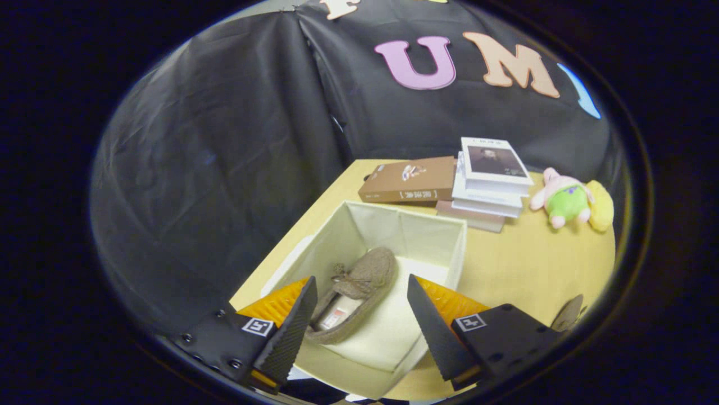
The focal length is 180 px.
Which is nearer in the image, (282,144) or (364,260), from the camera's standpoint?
(364,260)

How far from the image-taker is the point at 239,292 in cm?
40.2

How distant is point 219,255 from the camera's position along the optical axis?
49.2 cm

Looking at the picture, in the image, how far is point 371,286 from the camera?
274 mm

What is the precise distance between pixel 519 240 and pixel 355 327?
1.318ft

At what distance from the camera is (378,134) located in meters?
0.824

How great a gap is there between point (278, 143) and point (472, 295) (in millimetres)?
808

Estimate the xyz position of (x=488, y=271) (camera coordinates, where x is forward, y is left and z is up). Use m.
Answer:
(0.287, -0.250, -0.141)

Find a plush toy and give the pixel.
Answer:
[567,199]

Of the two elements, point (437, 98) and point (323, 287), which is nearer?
point (323, 287)

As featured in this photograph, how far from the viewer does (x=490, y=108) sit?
0.463 meters

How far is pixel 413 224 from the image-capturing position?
0.847 ft

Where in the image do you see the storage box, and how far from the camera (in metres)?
[432,230], 0.245 metres

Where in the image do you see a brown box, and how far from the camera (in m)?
(410, 180), 0.478 m

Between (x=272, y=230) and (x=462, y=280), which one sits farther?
(x=272, y=230)

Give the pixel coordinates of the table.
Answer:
[533,264]

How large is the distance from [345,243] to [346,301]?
0.393 ft

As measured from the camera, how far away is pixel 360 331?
256 millimetres

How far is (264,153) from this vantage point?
23.42 inches

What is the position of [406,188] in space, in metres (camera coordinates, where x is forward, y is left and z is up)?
(0.456, -0.109, 0.061)

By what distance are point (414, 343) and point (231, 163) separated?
748mm
